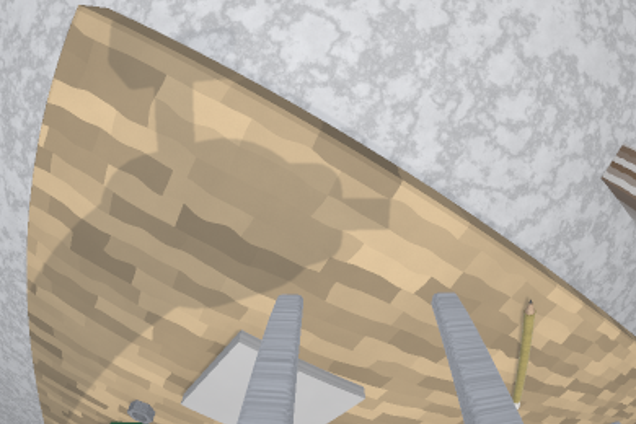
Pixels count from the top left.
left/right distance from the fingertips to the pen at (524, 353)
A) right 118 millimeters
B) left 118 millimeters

A)

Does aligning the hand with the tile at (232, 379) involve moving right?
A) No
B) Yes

A)

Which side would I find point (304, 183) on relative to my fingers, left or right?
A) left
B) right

A)

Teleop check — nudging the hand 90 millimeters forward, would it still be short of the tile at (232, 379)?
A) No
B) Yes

A)

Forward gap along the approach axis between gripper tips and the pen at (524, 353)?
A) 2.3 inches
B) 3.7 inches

A)

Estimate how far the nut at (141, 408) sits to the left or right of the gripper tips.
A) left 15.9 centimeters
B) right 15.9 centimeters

A)

